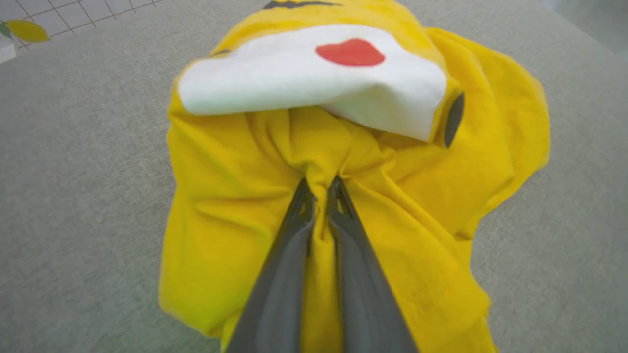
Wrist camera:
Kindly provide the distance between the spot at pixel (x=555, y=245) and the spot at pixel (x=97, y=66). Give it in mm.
312 mm
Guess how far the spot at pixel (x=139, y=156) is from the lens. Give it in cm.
12.2 cm
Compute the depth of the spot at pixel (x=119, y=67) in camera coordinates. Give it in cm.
15.5 cm
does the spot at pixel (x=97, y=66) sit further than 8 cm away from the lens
Yes
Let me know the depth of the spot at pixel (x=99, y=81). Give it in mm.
147 mm
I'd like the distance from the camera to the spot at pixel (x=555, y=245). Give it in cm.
13.8 cm
